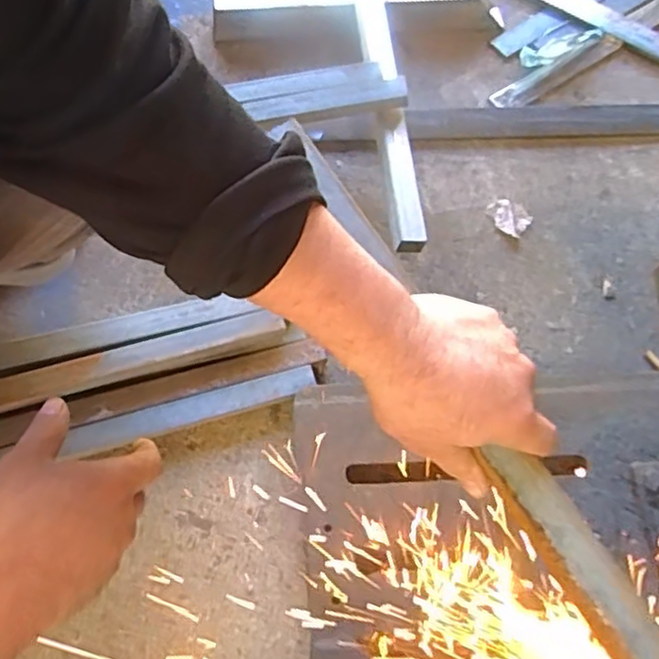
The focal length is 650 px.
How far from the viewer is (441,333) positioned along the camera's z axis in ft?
1.376

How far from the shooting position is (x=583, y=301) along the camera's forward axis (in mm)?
911

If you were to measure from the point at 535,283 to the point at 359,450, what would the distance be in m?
0.345

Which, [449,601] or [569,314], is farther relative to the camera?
[569,314]

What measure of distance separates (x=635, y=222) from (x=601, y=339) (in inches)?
7.39

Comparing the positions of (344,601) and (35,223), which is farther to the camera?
(344,601)

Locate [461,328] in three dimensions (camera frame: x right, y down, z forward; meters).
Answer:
(0.079, -0.003, 0.425)

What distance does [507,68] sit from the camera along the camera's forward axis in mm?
1010

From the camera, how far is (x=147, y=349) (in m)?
0.730

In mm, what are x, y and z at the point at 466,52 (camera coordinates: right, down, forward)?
(208, -430, 1006)

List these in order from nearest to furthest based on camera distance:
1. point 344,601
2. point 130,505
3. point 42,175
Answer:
point 42,175
point 130,505
point 344,601

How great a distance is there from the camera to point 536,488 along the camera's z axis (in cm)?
44.5

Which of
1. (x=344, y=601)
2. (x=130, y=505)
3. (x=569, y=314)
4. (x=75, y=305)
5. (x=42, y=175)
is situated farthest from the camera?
(x=569, y=314)

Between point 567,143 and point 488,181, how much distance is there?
136mm

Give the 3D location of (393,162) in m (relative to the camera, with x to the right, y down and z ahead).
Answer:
(0.077, -0.207, 0.806)

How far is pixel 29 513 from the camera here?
1.132ft

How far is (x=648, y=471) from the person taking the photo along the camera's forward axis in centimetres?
76.9

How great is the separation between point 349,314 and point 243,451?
0.433m

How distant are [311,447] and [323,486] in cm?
4.1

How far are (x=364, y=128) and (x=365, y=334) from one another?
596 mm

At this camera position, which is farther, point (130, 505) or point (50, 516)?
point (130, 505)

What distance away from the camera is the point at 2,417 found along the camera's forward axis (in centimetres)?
70.1

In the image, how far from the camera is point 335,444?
742 mm
